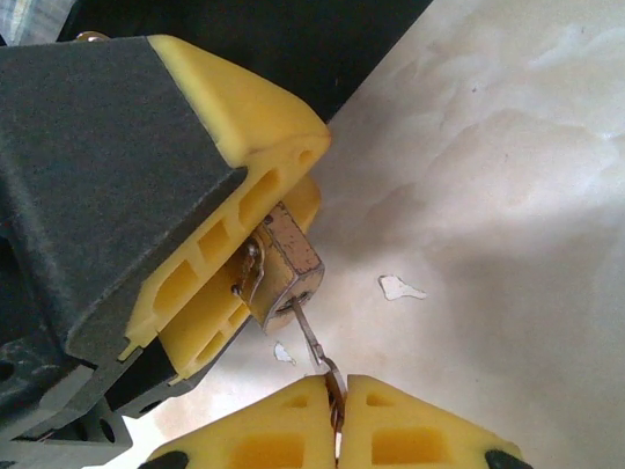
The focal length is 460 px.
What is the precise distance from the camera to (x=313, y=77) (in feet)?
0.489

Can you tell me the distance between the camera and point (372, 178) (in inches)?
5.69

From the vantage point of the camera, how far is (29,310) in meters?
0.075

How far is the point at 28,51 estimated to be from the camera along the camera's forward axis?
3.21 inches

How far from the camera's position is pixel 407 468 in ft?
0.197

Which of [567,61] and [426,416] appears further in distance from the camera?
[567,61]

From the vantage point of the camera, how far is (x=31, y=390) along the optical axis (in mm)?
64

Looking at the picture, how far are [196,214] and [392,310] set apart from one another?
7.4 cm

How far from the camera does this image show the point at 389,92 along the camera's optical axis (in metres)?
0.146

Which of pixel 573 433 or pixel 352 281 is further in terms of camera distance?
pixel 352 281

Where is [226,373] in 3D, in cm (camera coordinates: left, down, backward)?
(3.4, 5.5, -18.1)

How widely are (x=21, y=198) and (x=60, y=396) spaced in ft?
0.099

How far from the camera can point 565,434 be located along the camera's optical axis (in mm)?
92

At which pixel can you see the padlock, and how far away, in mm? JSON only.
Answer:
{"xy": [285, 275], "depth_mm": 98}

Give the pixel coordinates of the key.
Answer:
[309,334]

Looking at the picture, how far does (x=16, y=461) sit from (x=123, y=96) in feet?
0.209

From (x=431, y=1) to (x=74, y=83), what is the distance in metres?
0.110

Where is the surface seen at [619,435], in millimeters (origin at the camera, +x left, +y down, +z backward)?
(-59, 39, -85)

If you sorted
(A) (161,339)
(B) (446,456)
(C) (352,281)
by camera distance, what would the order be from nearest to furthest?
(B) (446,456) < (A) (161,339) < (C) (352,281)
